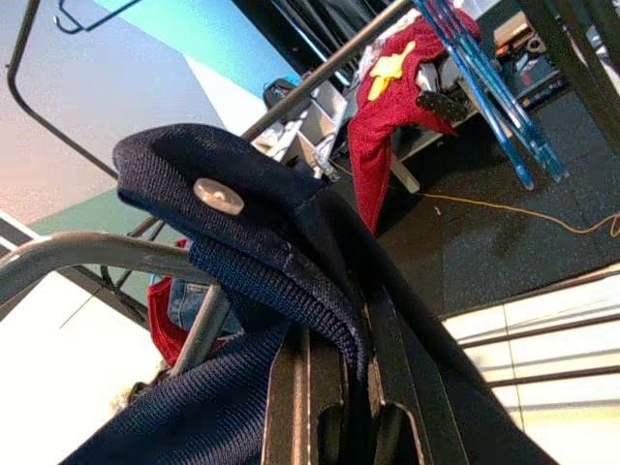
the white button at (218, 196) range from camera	8.0 centimeters.
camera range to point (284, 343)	7.3 centimeters.
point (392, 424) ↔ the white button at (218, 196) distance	5.2 centimeters.
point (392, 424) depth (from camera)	6.3 centimeters.
